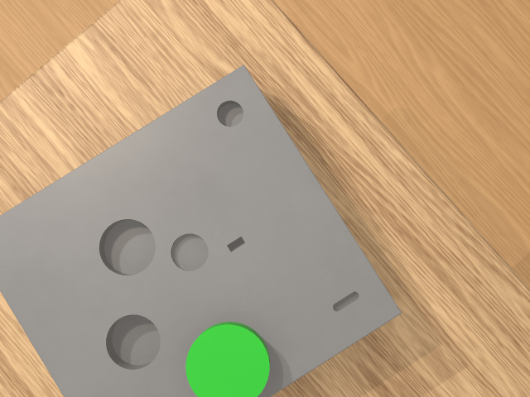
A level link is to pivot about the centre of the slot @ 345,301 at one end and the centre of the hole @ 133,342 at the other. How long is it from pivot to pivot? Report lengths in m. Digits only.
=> 0.139
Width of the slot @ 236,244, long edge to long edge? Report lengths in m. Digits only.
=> 0.005
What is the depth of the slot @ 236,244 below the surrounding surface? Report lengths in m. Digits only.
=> 0.007
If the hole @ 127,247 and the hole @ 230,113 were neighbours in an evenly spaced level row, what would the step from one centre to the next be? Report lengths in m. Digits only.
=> 0.109
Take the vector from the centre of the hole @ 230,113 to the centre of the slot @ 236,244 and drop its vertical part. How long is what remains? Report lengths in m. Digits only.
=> 0.085
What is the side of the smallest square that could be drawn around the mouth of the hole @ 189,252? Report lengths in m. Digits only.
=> 0.024
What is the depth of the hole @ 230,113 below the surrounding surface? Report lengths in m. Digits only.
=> 0.011
